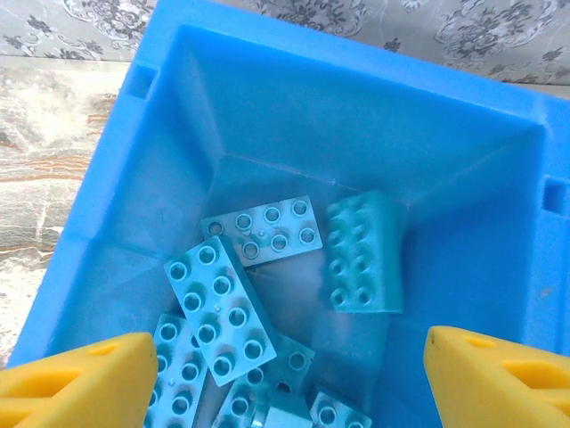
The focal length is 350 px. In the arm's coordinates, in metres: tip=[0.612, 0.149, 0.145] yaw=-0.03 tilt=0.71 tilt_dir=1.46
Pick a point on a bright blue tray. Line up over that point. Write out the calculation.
Bright blue tray: pixel (244, 111)
Where the gripper would land: (278, 328)
Gap right in the picture ≈ -0.016 m
Gap up in the picture ≈ 0.099 m
Picture right, in the arm's axes = (cos(yaw), sin(yaw)) = (cos(-0.03), sin(-0.03)) = (1.000, -0.030)
Picture up, in the arm's axes = (-sin(yaw), cos(yaw)) = (0.030, 1.000)
Move = gap right · picture right + gap up · picture up = -0.016 · (1.000, -0.030) + 0.099 · (0.030, 1.000) = (-0.013, 0.099) m
New position = tip + move = (0.612, 0.149) + (-0.013, 0.099) = (0.599, 0.248) m
Length of the move = √((-0.013)² + 0.099²) = 0.100 m
Lined up to begin with (within 0.02 m)? 0.100 ≥ 0.02, so no
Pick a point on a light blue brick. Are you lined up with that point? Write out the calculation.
Light blue brick: pixel (283, 374)
Where the gripper would land: (278, 328)
Gap right in the picture ≈ 0.003 m
Gap up in the picture ≈ -0.023 m
Picture right, in the arm's axes = (cos(yaw), sin(yaw)) = (cos(-0.03), sin(-0.03)) = (1.000, -0.030)
Picture up, in the arm's axes = (-sin(yaw), cos(yaw)) = (0.030, 1.000)
Move = gap right · picture right + gap up · picture up = 0.003 · (1.000, -0.030) + (-0.023) · (0.030, 1.000) = (0.002, -0.023) m
New position = tip + move = (0.612, 0.149) + (0.002, -0.023) = (0.614, 0.126) m
Length of the move = √(0.002² + (-0.023)²) = 0.023 m
Lined up (within 0.02 m)? 0.023 ≥ 0.02, so no
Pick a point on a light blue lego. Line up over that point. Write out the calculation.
Light blue lego: pixel (270, 232)
Where the gripper would land: (278, 328)
Gap right in the picture ≈ -0.004 m
Gap up in the picture ≈ 0.051 m
Picture right, in the arm's axes = (cos(yaw), sin(yaw)) = (cos(-0.03), sin(-0.03)) = (1.000, -0.030)
Picture up, in the arm's axes = (-sin(yaw), cos(yaw)) = (0.030, 1.000)
Move = gap right · picture right + gap up · picture up = -0.004 · (1.000, -0.030) + 0.051 · (0.030, 1.000) = (-0.002, 0.051) m
New position = tip + move = (0.612, 0.149) + (-0.002, 0.051) = (0.610, 0.200) m
Length of the move = √((-0.002)² + 0.051²) = 0.051 m
Lined up to begin with (within 0.02 m)? 0.051 ≥ 0.02, so no
